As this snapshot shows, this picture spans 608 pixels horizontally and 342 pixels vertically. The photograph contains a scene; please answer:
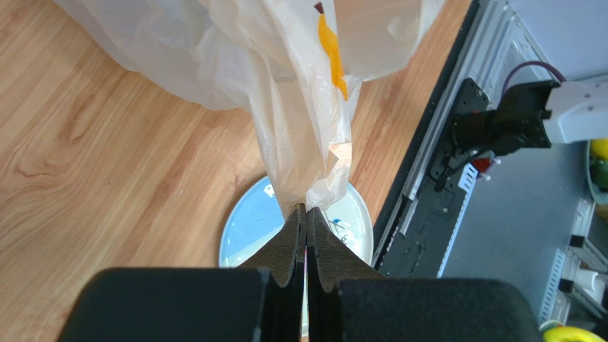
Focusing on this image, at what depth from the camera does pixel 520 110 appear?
1.309ft

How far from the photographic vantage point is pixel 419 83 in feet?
1.606

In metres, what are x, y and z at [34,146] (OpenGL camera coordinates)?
(-0.238, 0.024, -0.265)

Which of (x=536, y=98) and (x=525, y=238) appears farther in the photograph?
(x=525, y=238)

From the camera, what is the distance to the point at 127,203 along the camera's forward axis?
298 mm

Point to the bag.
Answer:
(281, 107)

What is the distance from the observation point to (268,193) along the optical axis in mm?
359

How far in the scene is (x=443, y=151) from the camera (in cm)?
50.1

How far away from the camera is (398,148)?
46.8 cm

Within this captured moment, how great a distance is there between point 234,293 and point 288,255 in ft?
0.181

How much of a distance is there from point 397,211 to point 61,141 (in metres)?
0.420

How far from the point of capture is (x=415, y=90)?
0.485 m

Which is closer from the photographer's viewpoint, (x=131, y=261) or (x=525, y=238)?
(x=131, y=261)

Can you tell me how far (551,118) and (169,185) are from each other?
17.64 inches

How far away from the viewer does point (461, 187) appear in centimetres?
52.8

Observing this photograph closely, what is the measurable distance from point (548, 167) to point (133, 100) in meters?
0.797

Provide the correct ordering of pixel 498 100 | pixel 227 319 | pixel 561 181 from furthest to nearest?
pixel 561 181 → pixel 498 100 → pixel 227 319

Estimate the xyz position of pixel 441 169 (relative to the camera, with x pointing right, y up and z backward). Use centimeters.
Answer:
(21.7, 0.7, -50.0)
